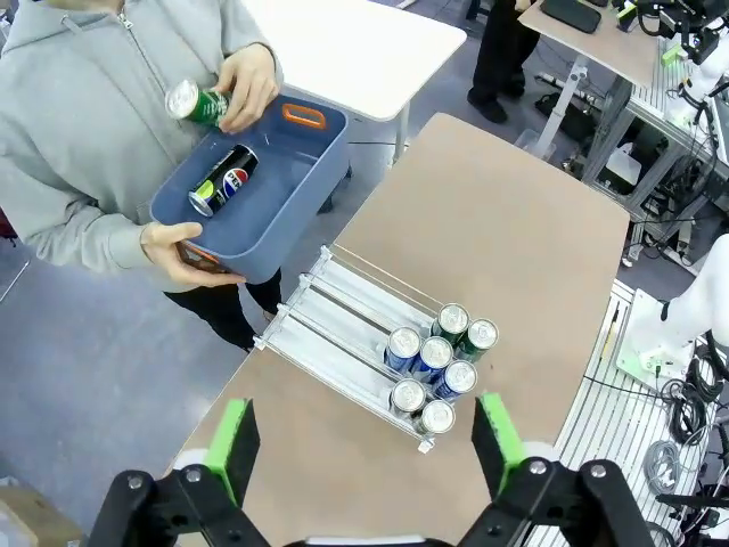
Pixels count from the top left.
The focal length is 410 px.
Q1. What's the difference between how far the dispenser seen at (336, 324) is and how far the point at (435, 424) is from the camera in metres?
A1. 0.19

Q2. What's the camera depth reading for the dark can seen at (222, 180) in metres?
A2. 0.58

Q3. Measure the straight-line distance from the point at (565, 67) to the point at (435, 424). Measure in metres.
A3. 3.01

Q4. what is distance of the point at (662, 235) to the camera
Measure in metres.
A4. 1.76

